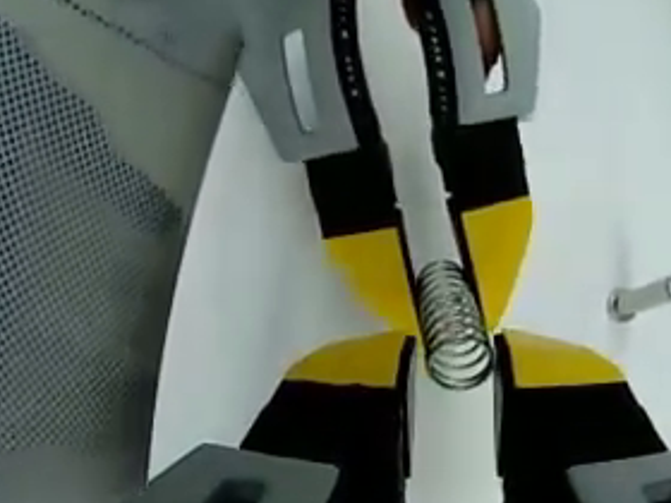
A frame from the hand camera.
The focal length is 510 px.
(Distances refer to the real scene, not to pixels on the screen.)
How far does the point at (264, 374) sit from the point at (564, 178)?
Approx. 17.4 centimetres
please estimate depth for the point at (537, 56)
Approx. 11.6 centimetres
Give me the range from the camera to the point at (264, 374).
Approx. 22.9 centimetres
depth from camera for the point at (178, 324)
Approx. 24.0 centimetres
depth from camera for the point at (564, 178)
Approx. 23.5 centimetres
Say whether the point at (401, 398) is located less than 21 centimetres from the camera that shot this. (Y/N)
Y
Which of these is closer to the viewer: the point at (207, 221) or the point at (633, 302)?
The point at (633, 302)
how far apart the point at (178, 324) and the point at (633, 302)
Approx. 20.8 centimetres
